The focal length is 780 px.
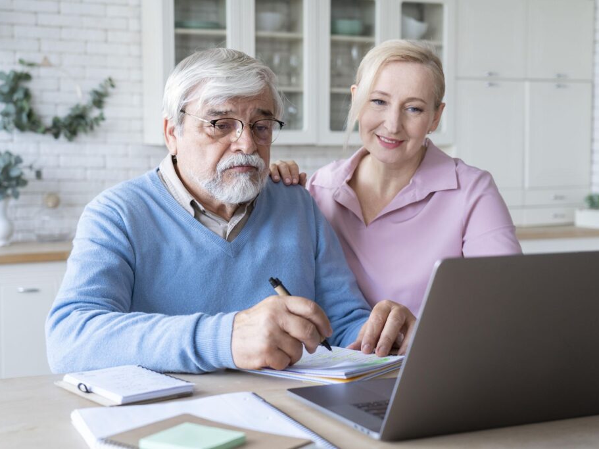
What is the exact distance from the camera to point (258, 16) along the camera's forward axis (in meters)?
4.28

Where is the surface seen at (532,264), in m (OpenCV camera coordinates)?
(0.31, 0.05, 1.03)

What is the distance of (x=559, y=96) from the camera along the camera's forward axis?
5.07 meters

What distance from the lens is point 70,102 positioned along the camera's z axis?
166 inches

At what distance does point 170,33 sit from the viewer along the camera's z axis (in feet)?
13.3

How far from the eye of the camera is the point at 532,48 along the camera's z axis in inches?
194

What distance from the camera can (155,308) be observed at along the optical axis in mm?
1856

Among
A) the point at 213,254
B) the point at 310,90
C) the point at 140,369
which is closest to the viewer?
the point at 140,369

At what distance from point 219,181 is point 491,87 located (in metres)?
3.28

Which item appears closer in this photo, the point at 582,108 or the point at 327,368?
the point at 327,368

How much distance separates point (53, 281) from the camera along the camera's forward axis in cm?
371

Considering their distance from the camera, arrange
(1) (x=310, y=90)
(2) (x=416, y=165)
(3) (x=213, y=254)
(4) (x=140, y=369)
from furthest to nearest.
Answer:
(1) (x=310, y=90), (2) (x=416, y=165), (3) (x=213, y=254), (4) (x=140, y=369)

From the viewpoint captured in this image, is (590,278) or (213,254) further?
(213,254)

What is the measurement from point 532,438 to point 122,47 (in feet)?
12.0

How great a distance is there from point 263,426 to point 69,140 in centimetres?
336

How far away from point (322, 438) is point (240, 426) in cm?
12

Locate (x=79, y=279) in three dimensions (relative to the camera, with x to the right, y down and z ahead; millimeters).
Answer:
(-467, 116, 1669)

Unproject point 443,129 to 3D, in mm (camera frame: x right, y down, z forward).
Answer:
(861, -566, 4690)

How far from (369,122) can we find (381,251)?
0.39 m

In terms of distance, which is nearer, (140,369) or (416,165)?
(140,369)

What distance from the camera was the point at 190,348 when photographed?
1437mm

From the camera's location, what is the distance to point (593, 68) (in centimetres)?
517

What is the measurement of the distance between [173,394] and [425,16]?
150 inches
